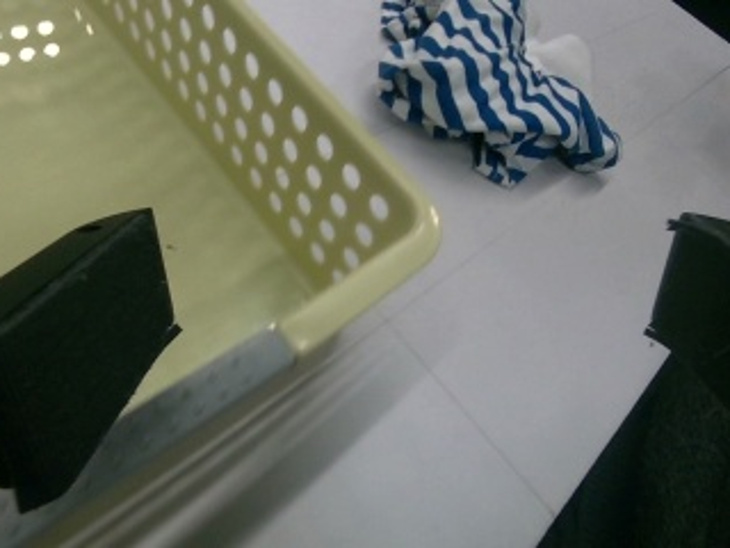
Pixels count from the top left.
3D distance between pixel 560,55 and pixel 594,405 (mm):
239
pixel 131,293 distance from viewpoint (mm):
79
depth at pixel 594,405 (mm):
235
pixel 39,131 vs pixel 74,21 farther:
pixel 74,21
distant one of pixel 370,316, pixel 560,55:
pixel 560,55
pixel 39,131 to pixel 131,293 dist (mm):
195
camera-to-pixel 434,448 distance (mm):
202
